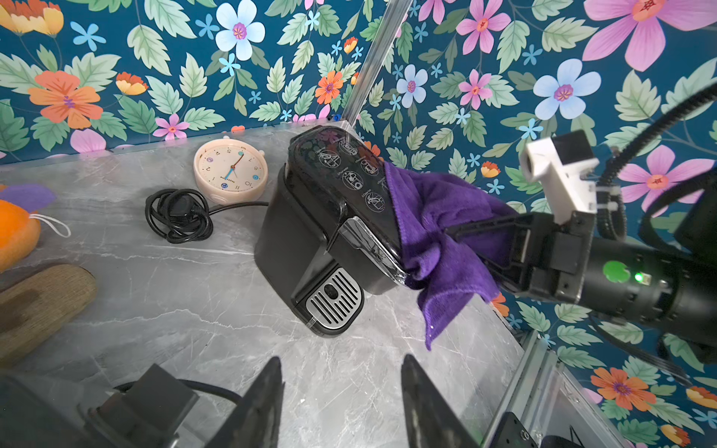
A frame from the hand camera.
[request] Are my fingertips within 300 millimetres of the cream clock located at (x=230, y=172)? Write 1 for yes and 0 for no.
[reply] 0
[request] Are my fingertips within 100 millimetres of the purple cloth located at (x=437, y=232)? Write 1 for yes and 0 for no.
[reply] 0
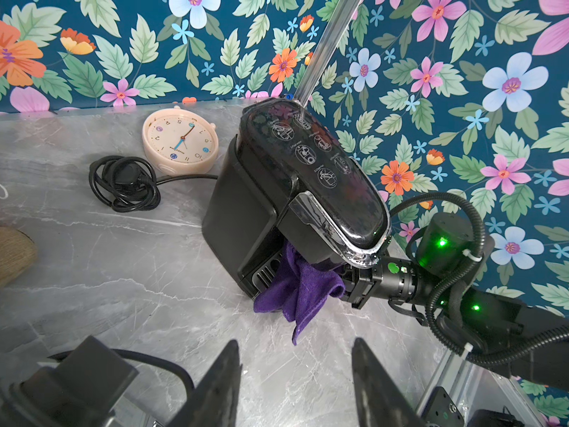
[request] Are my fingertips within 300 millimetres of the cream clock located at (x=178, y=142)? Write 1 for yes and 0 for no.
[reply] 0
[request] Are my fingertips within 400 millimetres of the purple cloth located at (x=298, y=286)? Write 1 for yes and 0 for no.
[reply] 1
